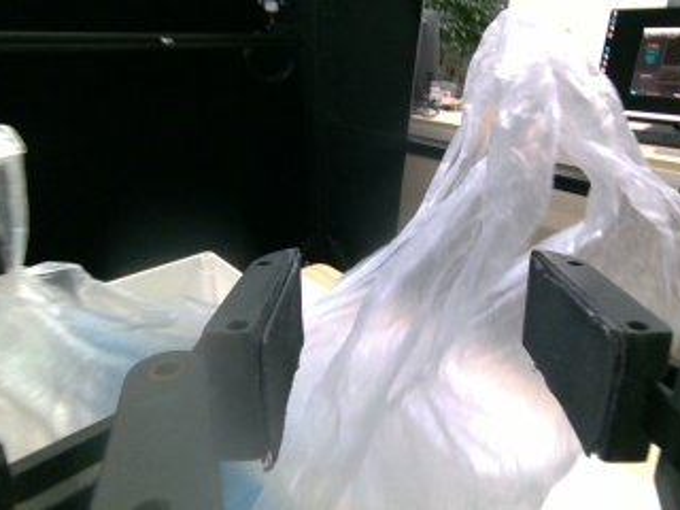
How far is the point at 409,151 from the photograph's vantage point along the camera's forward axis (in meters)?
1.454

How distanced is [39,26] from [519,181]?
1.448 meters

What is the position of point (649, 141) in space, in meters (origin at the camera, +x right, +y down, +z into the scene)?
(0.993, -0.366, 1.405)

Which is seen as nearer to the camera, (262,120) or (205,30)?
(205,30)

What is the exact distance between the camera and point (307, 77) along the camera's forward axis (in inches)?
63.53

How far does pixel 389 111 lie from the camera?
1486mm

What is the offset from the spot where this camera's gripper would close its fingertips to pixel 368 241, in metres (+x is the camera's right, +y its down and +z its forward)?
(0.095, -0.059, 1.643)

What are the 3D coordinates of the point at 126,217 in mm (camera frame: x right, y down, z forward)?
(-672, -119, 1512)

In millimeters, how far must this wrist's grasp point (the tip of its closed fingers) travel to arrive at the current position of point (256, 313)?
45

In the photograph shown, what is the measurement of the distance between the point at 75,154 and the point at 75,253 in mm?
300

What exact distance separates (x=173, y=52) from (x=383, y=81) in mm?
643

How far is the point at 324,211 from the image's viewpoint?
1.846 m

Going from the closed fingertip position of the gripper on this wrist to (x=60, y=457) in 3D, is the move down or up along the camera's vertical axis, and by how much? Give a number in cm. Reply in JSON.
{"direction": "down", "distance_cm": 2.1}

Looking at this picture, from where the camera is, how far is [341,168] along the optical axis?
5.649ft

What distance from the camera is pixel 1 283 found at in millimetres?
262

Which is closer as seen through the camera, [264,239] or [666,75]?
[666,75]

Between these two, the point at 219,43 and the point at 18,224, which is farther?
the point at 219,43

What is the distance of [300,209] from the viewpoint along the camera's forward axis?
6.393 feet

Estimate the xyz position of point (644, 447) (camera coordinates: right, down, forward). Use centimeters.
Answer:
(4.8, 3.0, 6.8)

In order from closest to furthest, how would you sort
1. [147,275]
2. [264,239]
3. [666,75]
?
[147,275] < [666,75] < [264,239]

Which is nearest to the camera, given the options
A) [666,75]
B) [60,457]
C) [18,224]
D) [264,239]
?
[60,457]

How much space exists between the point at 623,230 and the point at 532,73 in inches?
2.08

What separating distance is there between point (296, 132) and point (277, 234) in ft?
1.373

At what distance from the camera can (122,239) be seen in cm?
152.8

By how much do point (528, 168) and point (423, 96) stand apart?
6.965 ft

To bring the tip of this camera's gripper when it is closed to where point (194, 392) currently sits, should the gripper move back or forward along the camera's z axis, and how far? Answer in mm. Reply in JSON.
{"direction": "back", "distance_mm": 48}

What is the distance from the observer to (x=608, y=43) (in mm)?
1544
